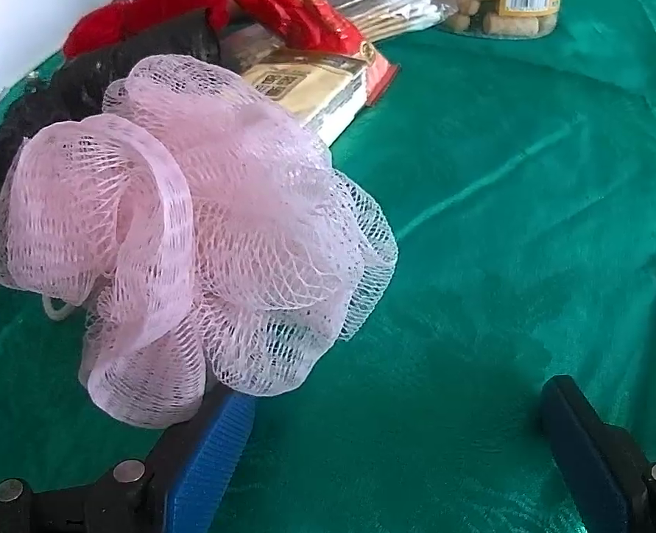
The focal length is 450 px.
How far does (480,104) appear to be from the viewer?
0.669ft

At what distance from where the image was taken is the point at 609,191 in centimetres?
15.9

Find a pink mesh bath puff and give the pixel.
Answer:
(193, 228)

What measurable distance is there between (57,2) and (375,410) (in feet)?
1.538

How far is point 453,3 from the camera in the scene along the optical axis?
239 mm

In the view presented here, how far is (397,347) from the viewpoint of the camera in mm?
130

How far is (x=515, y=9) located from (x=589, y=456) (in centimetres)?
26.0

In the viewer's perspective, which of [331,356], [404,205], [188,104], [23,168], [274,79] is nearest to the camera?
[23,168]

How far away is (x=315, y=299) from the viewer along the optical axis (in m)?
0.098

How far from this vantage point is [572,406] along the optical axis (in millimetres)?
88

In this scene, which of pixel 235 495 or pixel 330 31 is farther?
pixel 330 31

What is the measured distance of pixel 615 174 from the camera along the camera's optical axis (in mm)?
165

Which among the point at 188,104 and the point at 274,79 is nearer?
the point at 188,104

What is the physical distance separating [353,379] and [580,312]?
0.074 meters

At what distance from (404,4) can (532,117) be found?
0.111m

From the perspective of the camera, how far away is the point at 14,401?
13.1 cm

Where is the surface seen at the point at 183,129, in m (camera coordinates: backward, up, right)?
(-0.104, 0.033, -0.036)

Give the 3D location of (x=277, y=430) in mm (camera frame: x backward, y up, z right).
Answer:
(-119, -45, -15)
